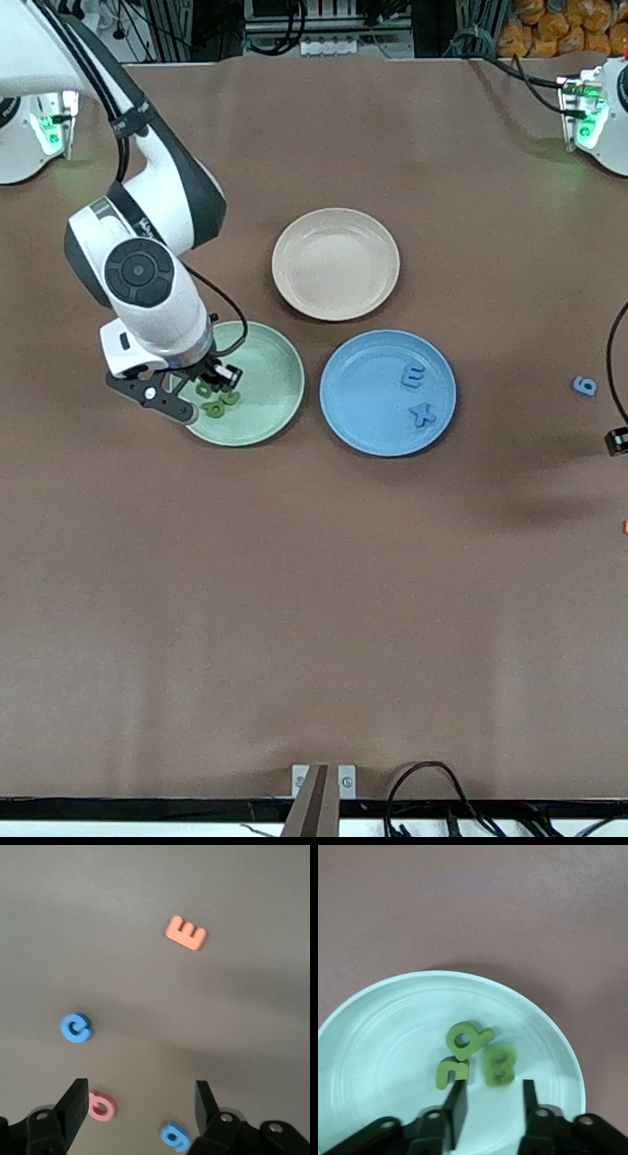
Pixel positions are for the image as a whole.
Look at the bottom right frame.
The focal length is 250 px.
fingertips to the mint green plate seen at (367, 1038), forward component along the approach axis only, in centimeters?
Looks like 2.3 centimeters.
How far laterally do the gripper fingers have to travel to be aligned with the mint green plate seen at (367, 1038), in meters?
Roughly 0.094 meters left.
